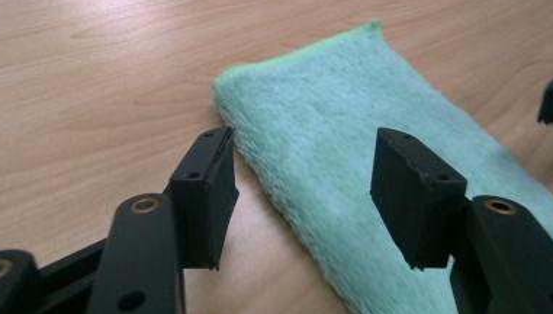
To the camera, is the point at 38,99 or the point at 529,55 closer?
the point at 38,99

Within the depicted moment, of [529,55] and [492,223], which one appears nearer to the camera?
[492,223]

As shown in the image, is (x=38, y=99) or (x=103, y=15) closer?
(x=38, y=99)

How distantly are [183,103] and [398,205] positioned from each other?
115mm

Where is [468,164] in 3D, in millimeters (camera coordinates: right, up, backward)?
(99, -4, -159)

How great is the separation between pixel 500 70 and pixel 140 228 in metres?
0.26

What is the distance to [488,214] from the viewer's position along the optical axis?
0.212ft

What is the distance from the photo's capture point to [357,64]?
183 mm

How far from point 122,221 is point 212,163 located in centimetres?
2.4

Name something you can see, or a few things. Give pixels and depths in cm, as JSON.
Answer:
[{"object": "bench", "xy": [86, 76], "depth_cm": 15.6}]

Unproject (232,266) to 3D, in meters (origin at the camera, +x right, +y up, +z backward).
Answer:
(-0.017, -0.043, -0.123)

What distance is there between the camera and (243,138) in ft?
0.47

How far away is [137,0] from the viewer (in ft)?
0.62

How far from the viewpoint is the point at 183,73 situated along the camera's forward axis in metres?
0.17

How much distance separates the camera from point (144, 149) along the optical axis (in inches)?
5.57

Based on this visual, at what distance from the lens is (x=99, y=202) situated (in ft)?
0.41

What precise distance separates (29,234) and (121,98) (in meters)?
0.07

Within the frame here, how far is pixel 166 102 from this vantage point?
0.16 m
